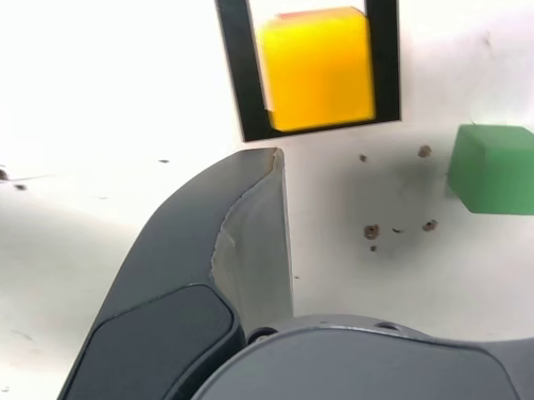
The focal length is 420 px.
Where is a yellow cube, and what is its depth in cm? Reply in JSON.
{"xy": [315, 56], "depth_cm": 15.6}
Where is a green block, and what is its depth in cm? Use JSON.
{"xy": [501, 169], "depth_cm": 21.8}
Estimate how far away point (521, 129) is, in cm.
24.2
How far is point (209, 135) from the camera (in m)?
0.257
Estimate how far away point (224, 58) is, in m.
0.236
